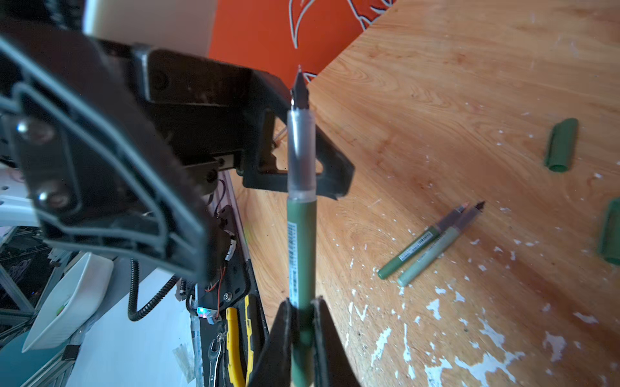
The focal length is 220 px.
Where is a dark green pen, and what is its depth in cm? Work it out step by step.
Position in the image: (431, 233)
Opposite edges: (378, 276), (468, 203)
Size in the image = √((468 − 378)² + (276 − 203)²) = 116 px
Physical size ≈ 12.7 cm
Distance = focal length × physical size / size in the image = 220 × 12.7 / 116 = 24.1 cm
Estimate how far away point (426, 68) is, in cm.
38.4
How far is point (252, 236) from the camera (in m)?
0.402
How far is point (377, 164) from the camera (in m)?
0.336
